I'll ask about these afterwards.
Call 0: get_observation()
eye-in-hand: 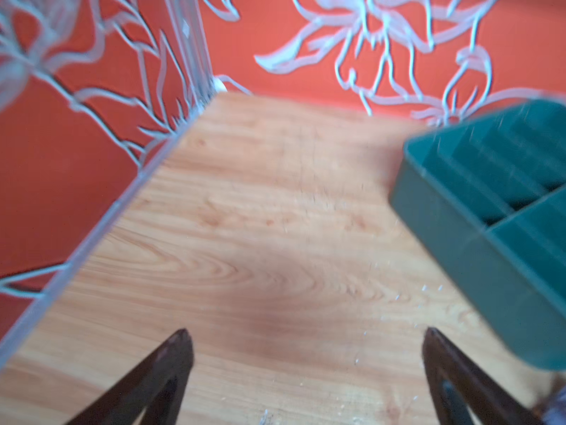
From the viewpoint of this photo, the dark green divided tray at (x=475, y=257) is 0.206 m away.
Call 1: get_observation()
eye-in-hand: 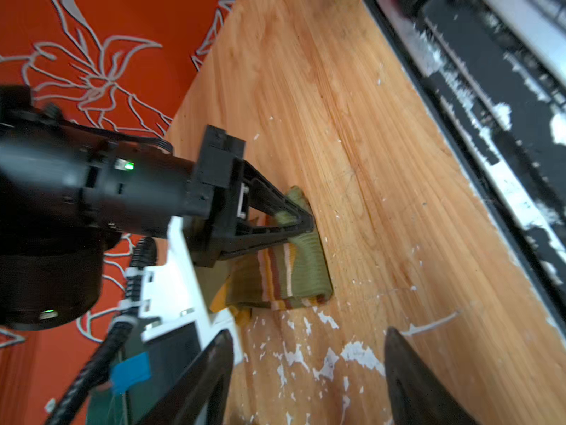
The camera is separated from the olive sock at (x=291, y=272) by 0.223 m.
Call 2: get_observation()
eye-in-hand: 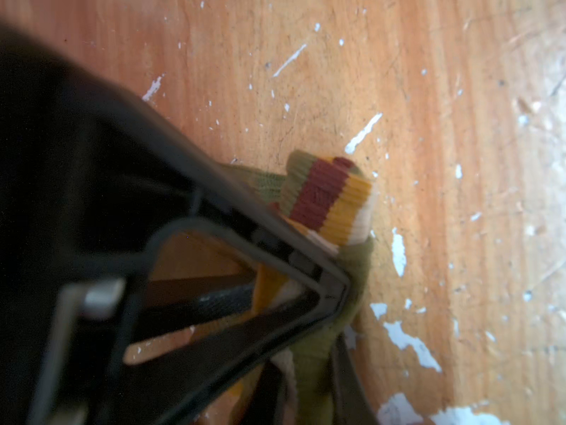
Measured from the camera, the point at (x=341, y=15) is 0.097 m away.
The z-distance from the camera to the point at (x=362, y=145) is 0.095 m.
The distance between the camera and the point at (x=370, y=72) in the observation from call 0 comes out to 0.415 m.
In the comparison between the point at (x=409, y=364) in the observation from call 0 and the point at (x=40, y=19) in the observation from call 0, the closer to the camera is the point at (x=409, y=364) in the observation from call 0.
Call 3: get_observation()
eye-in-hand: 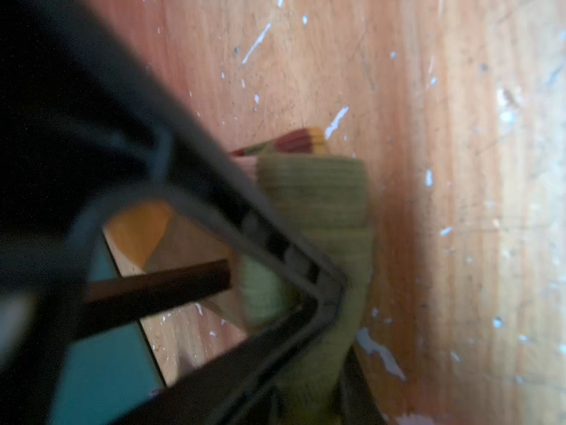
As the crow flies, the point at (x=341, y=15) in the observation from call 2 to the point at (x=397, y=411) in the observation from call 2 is 0.154 m.
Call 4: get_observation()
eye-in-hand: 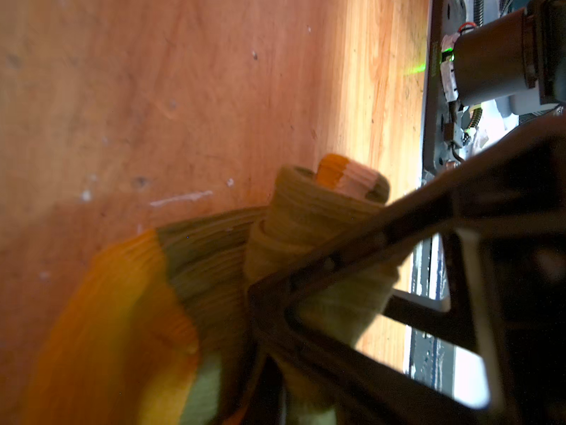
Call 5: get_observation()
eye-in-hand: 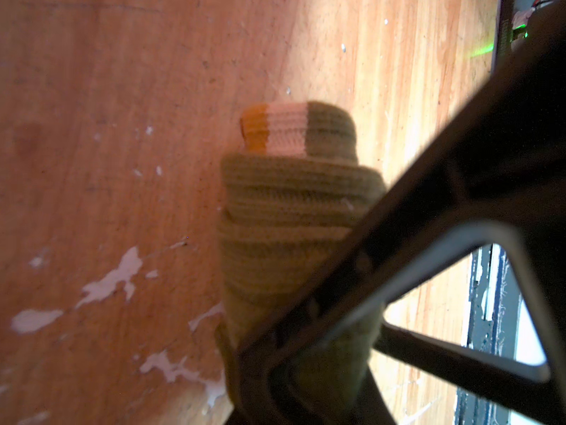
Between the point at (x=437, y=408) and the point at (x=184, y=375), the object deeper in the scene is the point at (x=437, y=408).
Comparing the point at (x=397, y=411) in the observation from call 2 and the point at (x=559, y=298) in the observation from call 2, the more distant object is the point at (x=397, y=411) in the observation from call 2.
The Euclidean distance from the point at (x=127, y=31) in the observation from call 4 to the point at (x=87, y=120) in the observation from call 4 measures 0.028 m.
